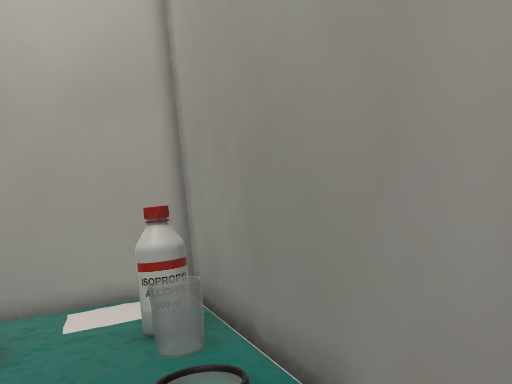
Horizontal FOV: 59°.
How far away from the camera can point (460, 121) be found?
0.23 meters

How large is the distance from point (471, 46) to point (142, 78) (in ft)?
2.64

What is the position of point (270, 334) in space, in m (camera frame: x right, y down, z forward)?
(0.017, 0.167, 0.535)

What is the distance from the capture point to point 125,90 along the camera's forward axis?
0.92 metres

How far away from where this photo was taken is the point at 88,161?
0.89 meters

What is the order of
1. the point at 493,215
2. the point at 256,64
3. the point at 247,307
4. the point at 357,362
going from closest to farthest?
1. the point at 493,215
2. the point at 357,362
3. the point at 256,64
4. the point at 247,307

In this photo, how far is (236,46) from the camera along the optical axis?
551mm

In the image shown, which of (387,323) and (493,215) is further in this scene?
(387,323)

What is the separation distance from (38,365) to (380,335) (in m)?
0.42

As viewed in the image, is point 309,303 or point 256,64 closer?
point 309,303

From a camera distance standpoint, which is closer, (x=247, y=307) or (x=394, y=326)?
(x=394, y=326)

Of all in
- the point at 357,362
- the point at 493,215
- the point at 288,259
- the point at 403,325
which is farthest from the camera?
the point at 288,259

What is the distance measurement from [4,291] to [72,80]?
1.361 ft

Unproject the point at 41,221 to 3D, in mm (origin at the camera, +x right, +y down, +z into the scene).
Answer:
(-403, 55, 855)

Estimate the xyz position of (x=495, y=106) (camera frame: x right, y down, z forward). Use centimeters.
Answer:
(11.1, -4.0, 21.1)

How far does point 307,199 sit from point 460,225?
18.0cm

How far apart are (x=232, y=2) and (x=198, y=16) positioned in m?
0.18

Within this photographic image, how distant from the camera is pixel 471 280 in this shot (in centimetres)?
23.5

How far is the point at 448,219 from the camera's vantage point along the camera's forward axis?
247mm

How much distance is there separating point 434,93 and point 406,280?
116 millimetres

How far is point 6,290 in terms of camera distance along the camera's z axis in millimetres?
829

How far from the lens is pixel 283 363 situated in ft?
1.65

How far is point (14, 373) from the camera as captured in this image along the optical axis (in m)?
0.51
